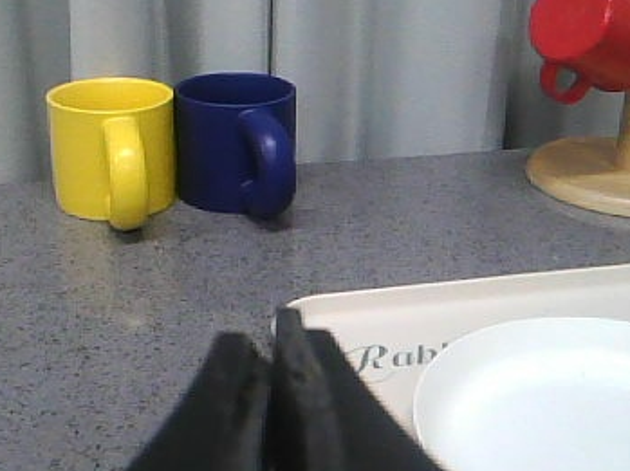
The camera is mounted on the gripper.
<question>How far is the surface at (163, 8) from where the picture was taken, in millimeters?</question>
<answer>Roughly 673 millimeters from the viewpoint.</answer>
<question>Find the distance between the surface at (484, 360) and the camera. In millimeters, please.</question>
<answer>Estimated at 444 millimeters.</answer>
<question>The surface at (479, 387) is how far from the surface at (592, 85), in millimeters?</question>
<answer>Around 279 millimeters, point to point.</answer>
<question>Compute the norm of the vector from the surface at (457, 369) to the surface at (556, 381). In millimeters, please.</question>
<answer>Estimated: 51 millimeters.</answer>
